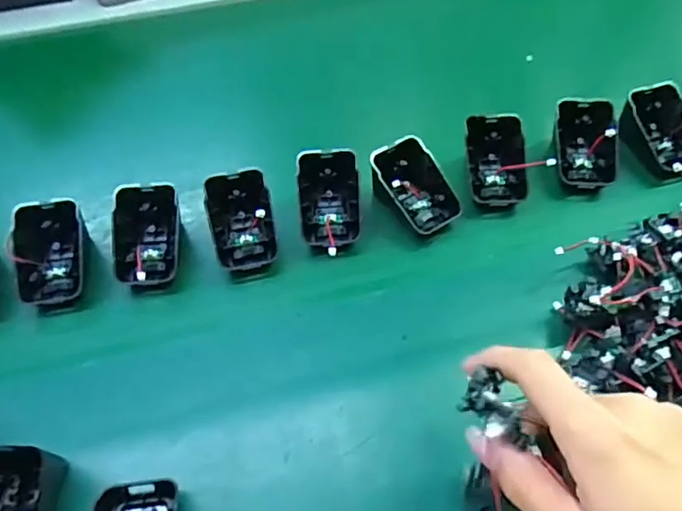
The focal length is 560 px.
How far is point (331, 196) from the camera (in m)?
0.383
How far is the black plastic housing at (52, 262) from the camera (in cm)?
38.1
